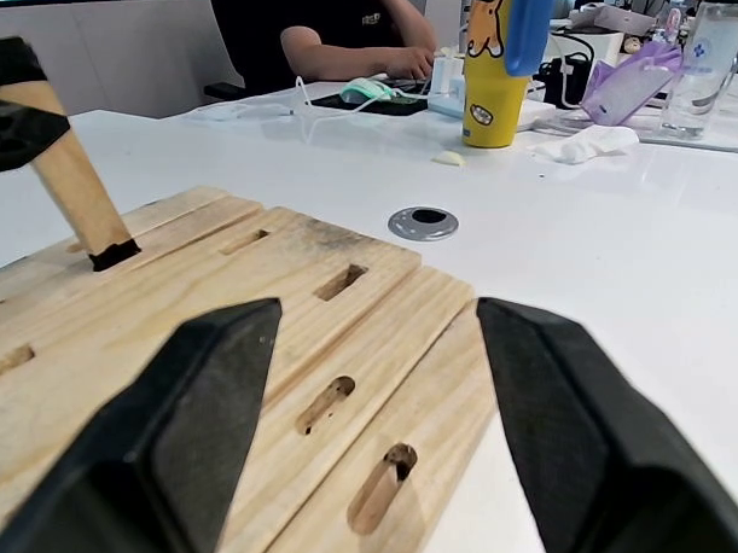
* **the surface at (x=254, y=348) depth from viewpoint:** 8.3cm
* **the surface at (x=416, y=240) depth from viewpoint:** 28.7cm
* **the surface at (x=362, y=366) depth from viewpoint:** 15.8cm
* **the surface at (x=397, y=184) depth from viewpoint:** 38.9cm
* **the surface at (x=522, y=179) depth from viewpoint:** 39.3cm
